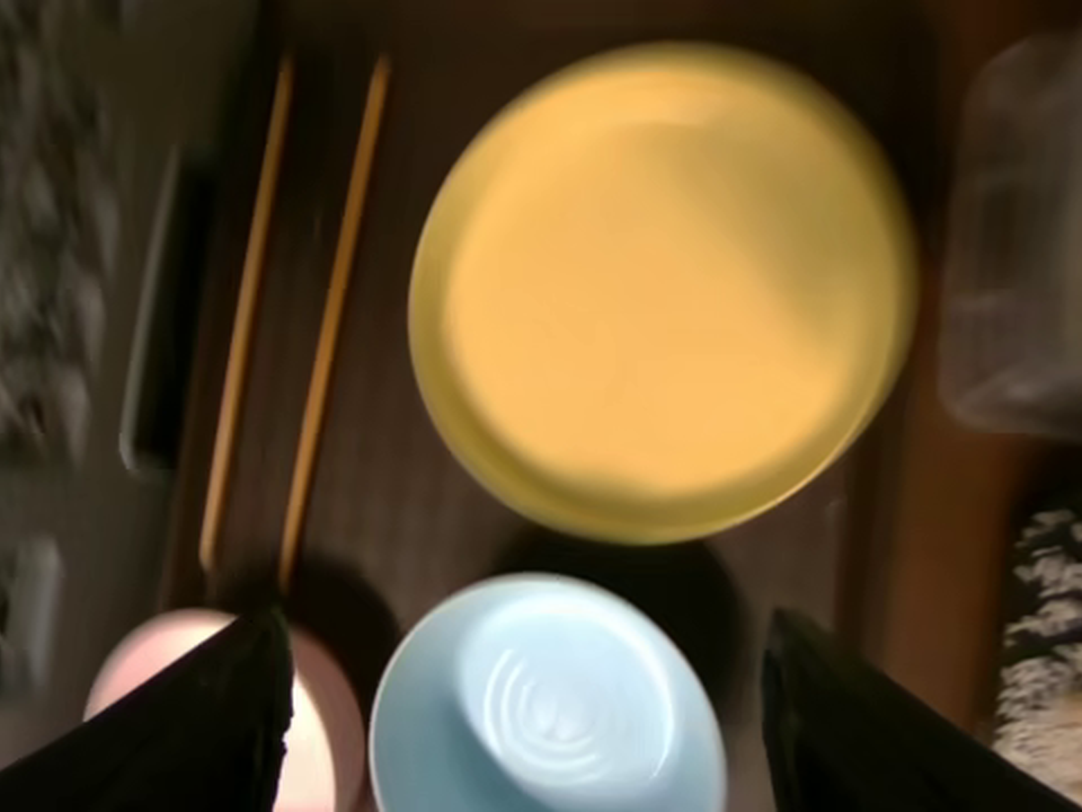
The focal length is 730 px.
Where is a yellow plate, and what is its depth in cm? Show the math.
Pixel: (661, 305)
Endpoints: (490, 124), (828, 462)
Size in pixels = sqrt((828 - 490)^2 + (462 - 124)^2) = 478 px
Actual size: about 18.5 cm
Distance = focal length * actual size / size in pixels = 730 * 18.5 / 478 = 28.3 cm
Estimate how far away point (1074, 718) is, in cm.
24.1
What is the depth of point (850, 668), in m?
0.075
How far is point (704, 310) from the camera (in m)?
0.285
